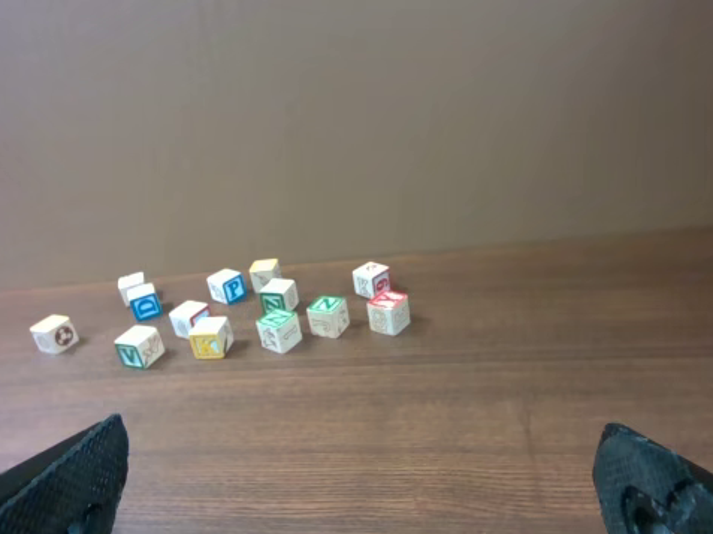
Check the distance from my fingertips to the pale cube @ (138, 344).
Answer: 42.9cm
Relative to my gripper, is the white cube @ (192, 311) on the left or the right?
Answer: left
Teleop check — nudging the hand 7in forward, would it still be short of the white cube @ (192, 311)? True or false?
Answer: true
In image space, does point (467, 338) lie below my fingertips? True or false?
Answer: false
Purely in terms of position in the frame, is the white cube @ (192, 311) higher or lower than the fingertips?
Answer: higher
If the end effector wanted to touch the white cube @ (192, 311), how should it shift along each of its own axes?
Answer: 17.9cm left, 17.9cm down, 36.7cm forward
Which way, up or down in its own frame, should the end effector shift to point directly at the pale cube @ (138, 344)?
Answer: down
